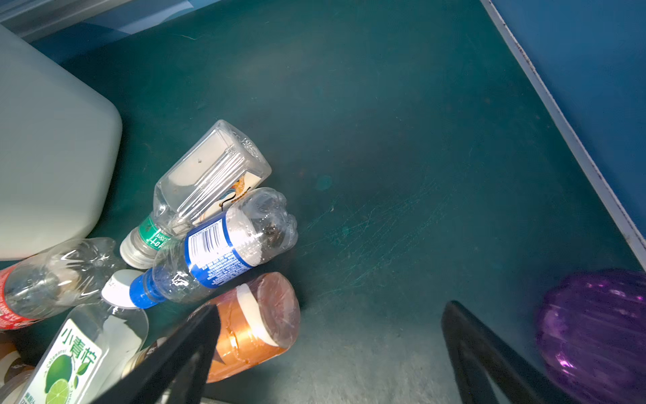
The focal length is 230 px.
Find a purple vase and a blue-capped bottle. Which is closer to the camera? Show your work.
Purple vase: at (590, 322), depth ≈ 14.9 cm
Blue-capped bottle: at (250, 233), depth ≈ 18.4 cm
Compare the depths: 14.9 < 18.4
Answer: purple vase
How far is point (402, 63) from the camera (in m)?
0.267
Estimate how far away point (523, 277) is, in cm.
19.3
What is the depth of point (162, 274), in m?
0.189
